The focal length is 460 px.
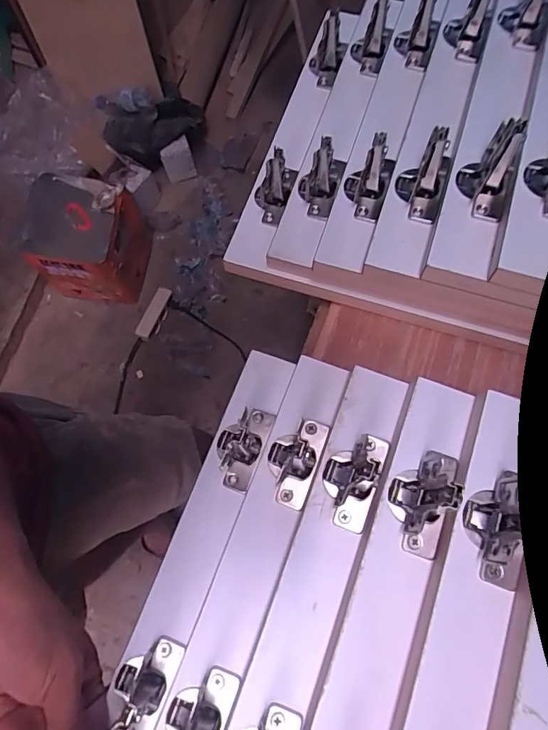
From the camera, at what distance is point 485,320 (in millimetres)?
380

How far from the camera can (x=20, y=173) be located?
4.449 ft

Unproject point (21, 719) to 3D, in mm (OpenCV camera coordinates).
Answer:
(-153, 215, 281)

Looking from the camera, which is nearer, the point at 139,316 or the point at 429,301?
the point at 429,301

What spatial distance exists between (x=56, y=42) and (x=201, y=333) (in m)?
0.86

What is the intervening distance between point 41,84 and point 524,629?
5.805 feet

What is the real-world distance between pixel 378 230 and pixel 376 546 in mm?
238

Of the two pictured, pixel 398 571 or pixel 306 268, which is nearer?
pixel 398 571

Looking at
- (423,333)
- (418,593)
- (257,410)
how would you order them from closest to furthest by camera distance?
1. (418,593)
2. (257,410)
3. (423,333)

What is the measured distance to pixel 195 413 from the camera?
4.107 feet

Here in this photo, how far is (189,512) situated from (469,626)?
198 mm

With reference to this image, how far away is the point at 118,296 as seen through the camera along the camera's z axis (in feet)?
4.29

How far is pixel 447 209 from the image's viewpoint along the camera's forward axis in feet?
1.15

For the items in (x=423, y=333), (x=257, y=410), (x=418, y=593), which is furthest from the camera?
(x=423, y=333)

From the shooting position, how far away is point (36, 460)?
431 mm

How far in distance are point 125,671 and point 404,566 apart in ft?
0.67

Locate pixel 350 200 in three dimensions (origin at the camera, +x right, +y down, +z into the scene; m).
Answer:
(0.065, -0.141, 0.397)

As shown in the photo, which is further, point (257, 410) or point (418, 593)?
point (257, 410)

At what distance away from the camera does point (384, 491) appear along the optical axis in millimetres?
296

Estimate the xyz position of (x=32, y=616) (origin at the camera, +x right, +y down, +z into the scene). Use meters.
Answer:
(-0.143, 0.149, 0.275)

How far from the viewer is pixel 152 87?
1.32 metres

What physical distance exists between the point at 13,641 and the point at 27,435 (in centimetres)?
20.3

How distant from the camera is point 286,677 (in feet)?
0.93
